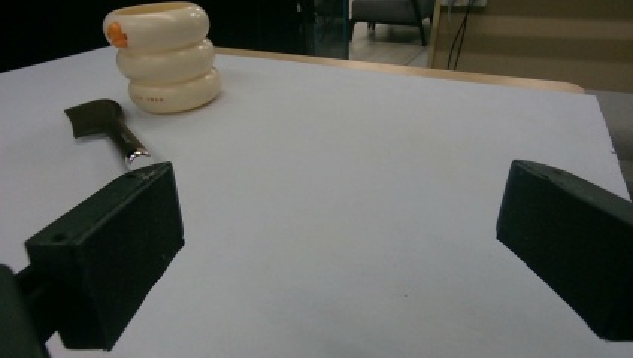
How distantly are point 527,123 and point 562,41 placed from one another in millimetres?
1276

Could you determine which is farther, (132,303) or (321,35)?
(321,35)

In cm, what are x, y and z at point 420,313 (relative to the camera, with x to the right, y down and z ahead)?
(4.8, 6.3, 15.0)

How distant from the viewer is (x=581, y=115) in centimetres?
29.9

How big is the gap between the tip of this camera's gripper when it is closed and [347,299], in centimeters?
7.0

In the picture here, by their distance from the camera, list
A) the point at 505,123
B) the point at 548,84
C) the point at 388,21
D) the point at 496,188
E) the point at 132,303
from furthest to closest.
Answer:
the point at 388,21, the point at 548,84, the point at 505,123, the point at 496,188, the point at 132,303

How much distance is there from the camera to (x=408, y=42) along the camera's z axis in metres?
3.358

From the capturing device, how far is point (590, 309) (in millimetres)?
66

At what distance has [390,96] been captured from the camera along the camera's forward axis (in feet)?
1.195

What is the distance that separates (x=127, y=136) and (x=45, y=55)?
2.410 feet

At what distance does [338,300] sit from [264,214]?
0.261ft

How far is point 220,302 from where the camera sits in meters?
0.162

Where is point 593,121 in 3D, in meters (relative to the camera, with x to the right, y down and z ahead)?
(0.248, -0.051, 0.288)

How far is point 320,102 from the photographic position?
0.363 meters

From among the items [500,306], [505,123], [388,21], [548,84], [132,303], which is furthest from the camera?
[388,21]

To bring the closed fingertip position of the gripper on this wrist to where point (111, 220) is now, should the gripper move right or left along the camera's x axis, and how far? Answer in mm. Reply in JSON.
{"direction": "left", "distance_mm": 48}

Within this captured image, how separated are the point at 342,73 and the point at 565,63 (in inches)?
49.98

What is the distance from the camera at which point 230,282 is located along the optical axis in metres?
0.171

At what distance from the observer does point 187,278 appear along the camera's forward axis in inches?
6.88

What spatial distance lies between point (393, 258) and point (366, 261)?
15mm

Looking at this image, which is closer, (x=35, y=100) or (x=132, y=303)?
(x=132, y=303)

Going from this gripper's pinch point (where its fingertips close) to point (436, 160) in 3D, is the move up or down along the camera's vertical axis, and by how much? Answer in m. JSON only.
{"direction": "up", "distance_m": 0.021}

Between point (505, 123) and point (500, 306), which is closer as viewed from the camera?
point (500, 306)

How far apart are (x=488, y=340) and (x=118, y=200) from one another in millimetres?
149

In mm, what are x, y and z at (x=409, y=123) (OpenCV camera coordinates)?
(89, -53, 309)

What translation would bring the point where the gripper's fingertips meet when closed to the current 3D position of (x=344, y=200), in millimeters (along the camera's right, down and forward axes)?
(10, 8, 108)

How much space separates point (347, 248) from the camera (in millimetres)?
186
